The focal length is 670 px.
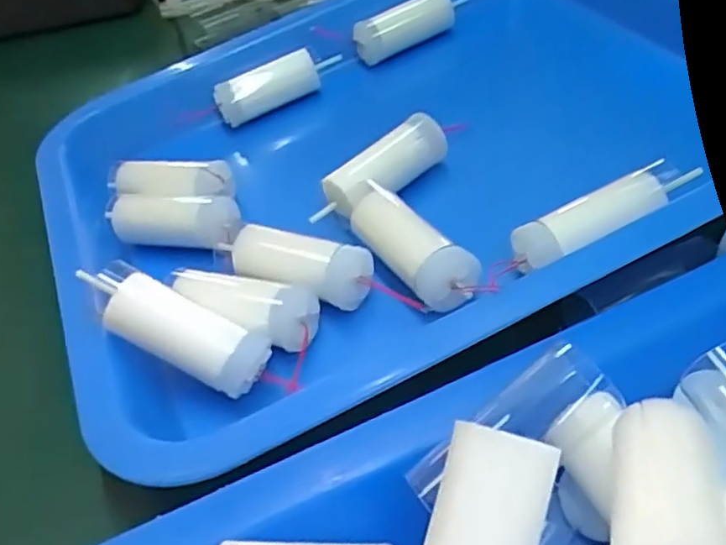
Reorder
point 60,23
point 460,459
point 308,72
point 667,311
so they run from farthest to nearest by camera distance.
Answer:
point 60,23
point 308,72
point 667,311
point 460,459

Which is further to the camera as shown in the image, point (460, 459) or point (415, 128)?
point (415, 128)

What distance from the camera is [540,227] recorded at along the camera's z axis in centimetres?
21.1

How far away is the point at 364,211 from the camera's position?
0.775ft

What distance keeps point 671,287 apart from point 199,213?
0.166 metres

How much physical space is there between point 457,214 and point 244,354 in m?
0.110

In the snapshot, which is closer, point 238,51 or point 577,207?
point 577,207

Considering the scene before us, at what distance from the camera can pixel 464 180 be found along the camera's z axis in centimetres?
27.5

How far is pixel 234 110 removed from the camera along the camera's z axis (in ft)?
1.045

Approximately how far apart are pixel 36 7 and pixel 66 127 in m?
0.228

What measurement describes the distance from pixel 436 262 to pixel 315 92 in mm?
157

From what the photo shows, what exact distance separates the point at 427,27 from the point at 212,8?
0.148 metres

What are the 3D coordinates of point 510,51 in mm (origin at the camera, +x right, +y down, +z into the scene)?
(81, -121, 367)

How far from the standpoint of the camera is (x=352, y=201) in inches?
9.39

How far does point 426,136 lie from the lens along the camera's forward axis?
26.2 cm

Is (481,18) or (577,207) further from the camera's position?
(481,18)

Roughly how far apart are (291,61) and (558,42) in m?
0.159

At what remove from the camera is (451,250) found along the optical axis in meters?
0.208

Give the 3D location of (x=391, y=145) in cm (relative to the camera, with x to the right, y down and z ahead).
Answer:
(1.1, -4.9, 25.8)

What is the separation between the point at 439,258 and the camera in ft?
0.682

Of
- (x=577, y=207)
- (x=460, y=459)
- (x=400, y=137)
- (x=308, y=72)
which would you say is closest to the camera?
(x=460, y=459)

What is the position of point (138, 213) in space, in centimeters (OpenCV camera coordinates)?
(-9.0, -2.4, 27.0)

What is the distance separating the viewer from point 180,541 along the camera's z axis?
0.497 feet
